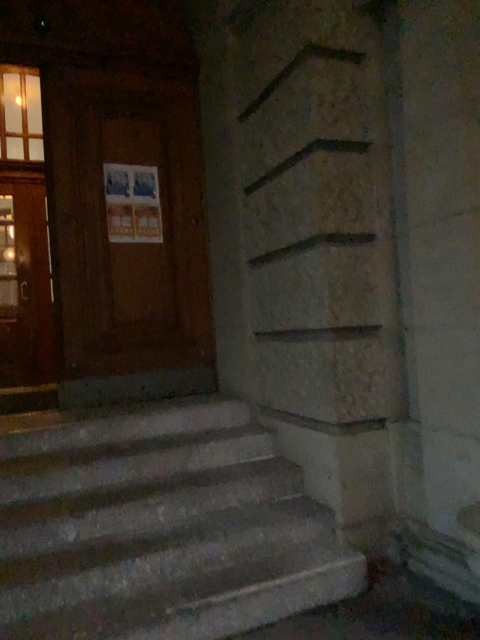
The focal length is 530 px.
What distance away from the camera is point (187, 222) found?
14.1ft

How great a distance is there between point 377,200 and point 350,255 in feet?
1.20

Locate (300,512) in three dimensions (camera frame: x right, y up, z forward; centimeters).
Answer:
(33, -109, 290)

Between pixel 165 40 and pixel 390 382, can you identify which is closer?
pixel 390 382

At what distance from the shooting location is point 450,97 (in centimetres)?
243

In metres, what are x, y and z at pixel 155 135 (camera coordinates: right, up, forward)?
(-0.67, 1.42, 4.24)

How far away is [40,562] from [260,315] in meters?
1.92

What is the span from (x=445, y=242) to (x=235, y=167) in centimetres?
182

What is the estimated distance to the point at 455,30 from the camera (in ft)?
8.00

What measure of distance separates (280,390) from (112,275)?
1.61 m

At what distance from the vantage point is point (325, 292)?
2.85 meters

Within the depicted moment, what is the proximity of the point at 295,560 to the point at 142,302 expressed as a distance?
225cm

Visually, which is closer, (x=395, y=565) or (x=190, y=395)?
(x=395, y=565)

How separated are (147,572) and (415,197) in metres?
2.20

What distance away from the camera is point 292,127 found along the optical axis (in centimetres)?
309

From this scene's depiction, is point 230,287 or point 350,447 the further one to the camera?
point 230,287

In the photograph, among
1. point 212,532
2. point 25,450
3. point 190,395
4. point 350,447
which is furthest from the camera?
point 190,395

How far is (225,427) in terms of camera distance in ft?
11.4

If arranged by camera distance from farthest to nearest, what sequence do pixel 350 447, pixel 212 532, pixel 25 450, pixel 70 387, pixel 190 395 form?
pixel 190 395
pixel 70 387
pixel 25 450
pixel 350 447
pixel 212 532

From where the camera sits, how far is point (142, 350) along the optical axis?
13.5 feet

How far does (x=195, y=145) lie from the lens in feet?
14.2

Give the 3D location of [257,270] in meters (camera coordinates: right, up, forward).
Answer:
(0.12, 0.29, 3.56)

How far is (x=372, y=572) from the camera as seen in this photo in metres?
2.69
